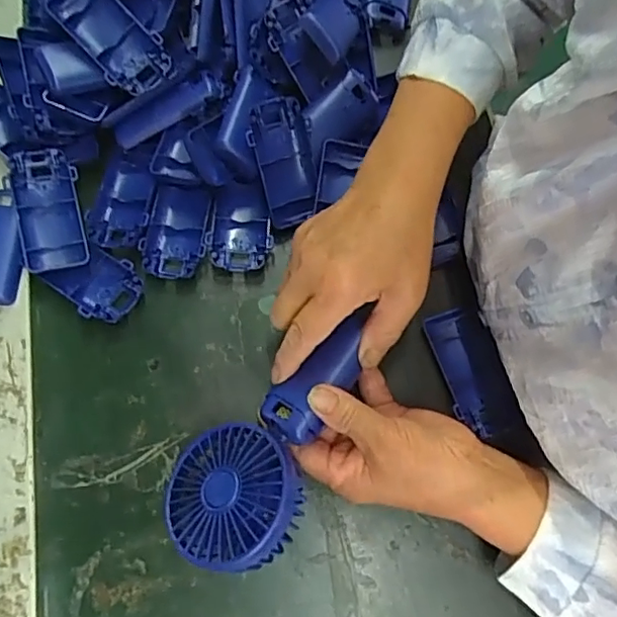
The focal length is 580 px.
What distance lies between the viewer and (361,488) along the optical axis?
363mm

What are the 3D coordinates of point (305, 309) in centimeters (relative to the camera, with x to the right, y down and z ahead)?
(-0.2, 0.0, 35.3)

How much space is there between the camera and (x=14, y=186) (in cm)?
43.4

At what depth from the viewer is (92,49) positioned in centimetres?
41.8

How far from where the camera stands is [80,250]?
43.3 centimetres

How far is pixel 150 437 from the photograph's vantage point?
1.363ft

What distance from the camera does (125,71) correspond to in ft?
1.41

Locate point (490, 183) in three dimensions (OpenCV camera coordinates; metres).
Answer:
(0.108, -0.074, 0.344)

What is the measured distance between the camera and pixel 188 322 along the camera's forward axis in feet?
1.45

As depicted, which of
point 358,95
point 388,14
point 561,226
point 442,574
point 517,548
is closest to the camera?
point 561,226

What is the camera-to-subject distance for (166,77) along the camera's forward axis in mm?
436

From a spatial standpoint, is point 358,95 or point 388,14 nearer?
point 358,95

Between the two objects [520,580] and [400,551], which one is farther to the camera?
[400,551]

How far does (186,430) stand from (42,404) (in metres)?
0.10

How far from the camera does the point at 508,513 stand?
342 millimetres

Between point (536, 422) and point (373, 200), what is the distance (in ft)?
0.53

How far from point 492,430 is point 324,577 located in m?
0.15

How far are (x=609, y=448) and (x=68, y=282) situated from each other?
0.37 m

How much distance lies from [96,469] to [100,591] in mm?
78

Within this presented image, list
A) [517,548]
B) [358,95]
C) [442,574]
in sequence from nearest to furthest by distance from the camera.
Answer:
[517,548] → [442,574] → [358,95]

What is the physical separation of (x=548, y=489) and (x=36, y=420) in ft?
1.14

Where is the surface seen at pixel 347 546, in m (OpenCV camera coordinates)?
(0.027, 0.164, 0.398)

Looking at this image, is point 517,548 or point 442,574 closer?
point 517,548
